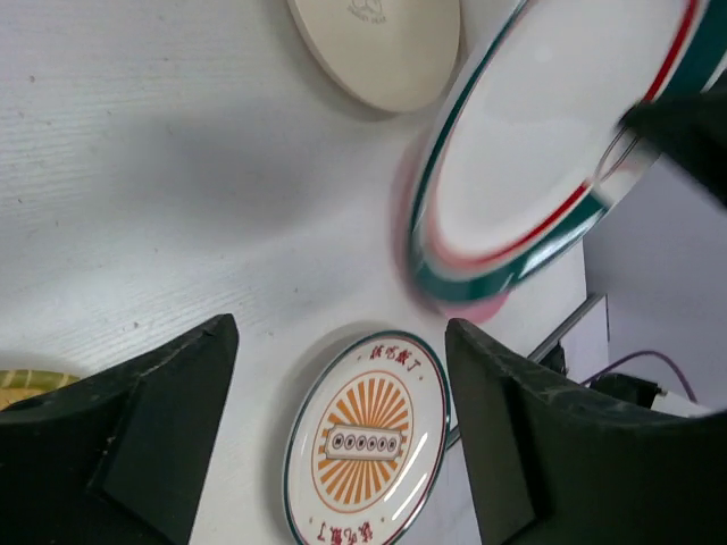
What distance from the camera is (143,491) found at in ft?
0.29

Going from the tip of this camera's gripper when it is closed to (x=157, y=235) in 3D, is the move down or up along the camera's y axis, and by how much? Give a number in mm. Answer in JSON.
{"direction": "up", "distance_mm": 41}

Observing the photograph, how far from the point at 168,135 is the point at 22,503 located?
0.24 meters

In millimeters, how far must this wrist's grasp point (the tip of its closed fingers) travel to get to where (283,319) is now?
188

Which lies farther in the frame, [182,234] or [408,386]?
[408,386]

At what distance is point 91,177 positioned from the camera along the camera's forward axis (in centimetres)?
23.9

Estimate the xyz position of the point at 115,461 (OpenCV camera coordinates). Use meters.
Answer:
(-0.042, 0.033, 0.078)

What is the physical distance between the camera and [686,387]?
0.76 meters

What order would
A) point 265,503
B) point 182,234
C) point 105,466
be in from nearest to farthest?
point 105,466, point 182,234, point 265,503

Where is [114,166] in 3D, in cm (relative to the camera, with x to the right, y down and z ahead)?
(-13.4, -6.2, 24.7)

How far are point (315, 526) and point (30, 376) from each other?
0.24 meters

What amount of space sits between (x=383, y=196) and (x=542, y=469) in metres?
0.34

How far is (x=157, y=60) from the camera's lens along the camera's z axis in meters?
0.26

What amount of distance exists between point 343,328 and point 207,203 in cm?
15.1

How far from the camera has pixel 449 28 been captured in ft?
1.37

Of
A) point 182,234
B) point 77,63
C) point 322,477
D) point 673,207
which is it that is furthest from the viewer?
point 673,207

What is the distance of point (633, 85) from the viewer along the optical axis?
234 millimetres

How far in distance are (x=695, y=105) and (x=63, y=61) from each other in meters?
0.33

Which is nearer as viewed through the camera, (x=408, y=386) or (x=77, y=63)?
(x=77, y=63)

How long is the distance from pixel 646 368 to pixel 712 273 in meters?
0.21

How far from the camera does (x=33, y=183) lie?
0.22 m

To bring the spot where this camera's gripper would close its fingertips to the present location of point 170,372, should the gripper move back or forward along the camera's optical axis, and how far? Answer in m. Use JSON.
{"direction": "back", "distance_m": 0.049}

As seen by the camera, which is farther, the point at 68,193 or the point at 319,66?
the point at 319,66

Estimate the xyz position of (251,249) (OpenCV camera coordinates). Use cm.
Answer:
(-7.1, -1.9, 30.9)

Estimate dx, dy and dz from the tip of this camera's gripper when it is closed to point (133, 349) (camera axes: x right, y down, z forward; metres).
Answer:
(-0.125, 0.026, 0.111)

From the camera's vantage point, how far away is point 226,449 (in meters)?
0.30

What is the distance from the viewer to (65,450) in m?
0.07
